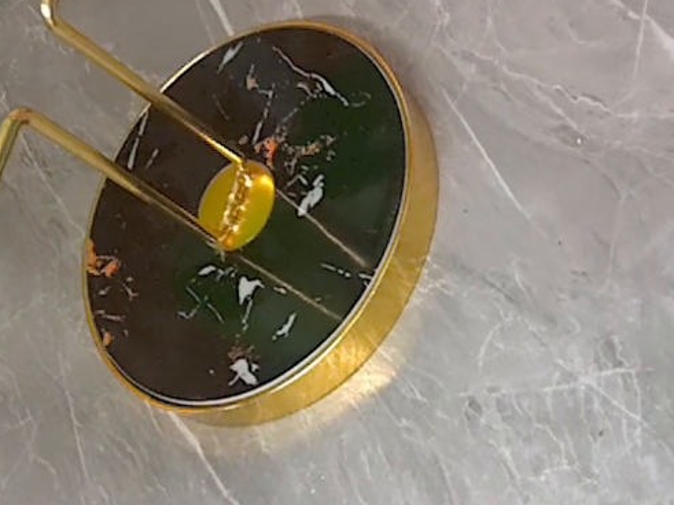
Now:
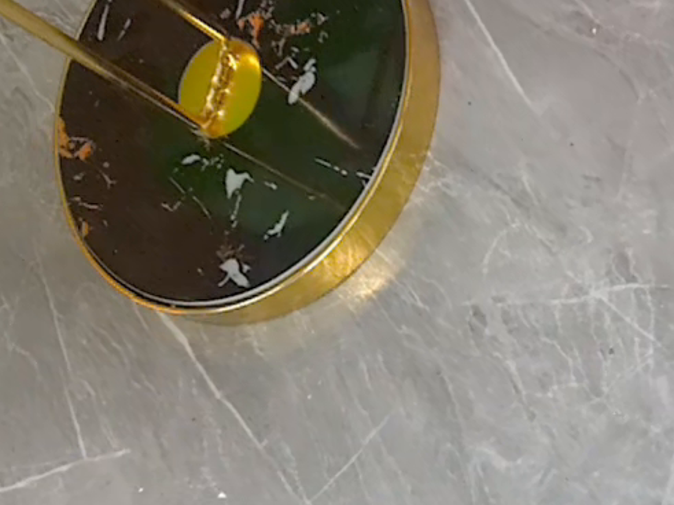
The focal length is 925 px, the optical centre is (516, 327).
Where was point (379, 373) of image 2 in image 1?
[379, 465]
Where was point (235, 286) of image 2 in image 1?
[244, 384]
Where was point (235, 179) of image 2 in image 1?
[247, 286]
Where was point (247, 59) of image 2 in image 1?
[262, 179]
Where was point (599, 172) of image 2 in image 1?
[585, 267]
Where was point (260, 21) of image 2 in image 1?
[274, 144]
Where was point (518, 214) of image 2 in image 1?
[511, 309]
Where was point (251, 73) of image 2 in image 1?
[265, 191]
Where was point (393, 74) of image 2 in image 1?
[395, 192]
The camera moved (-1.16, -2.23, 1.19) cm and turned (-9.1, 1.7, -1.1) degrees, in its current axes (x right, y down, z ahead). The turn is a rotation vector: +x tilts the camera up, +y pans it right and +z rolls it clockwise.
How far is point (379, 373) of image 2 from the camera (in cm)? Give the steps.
Match in image 1: (379, 465)
Lens distortion: small, but non-square pixels can throw off triangulation
Depth ≈ 31.5 cm
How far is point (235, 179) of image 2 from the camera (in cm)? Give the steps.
Match in image 1: (247, 286)
Lens distortion: small, but non-square pixels can throw off triangulation
Depth ≈ 32.5 cm
